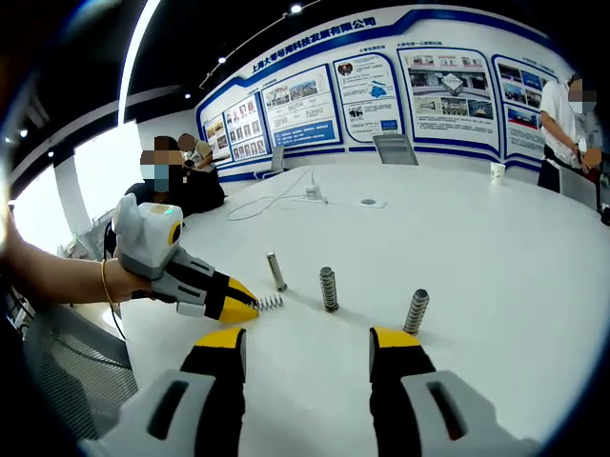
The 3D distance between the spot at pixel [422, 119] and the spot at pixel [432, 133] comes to 17cm.
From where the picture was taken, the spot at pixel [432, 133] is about 153cm away.
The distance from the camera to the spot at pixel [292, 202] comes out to 61cm.
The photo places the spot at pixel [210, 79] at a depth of 278cm.
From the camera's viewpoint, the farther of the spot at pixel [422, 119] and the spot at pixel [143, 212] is the spot at pixel [422, 119].
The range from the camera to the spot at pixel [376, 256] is 30cm.
